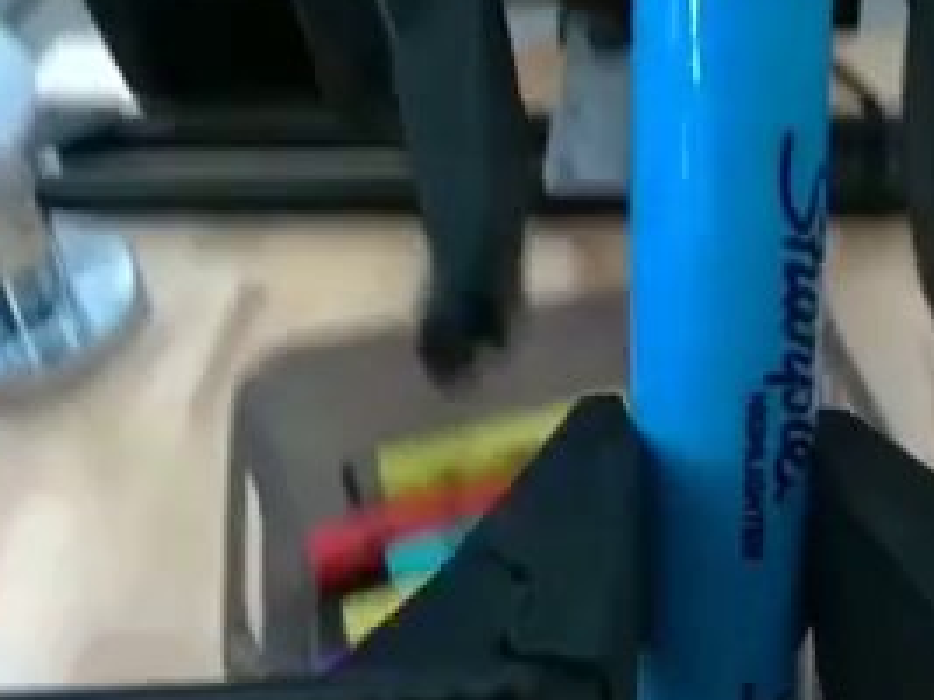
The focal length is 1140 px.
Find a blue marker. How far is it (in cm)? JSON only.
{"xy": [736, 176], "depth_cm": 8.6}
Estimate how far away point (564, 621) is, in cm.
6.5
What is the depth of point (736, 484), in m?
0.09
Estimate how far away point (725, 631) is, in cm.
8.9
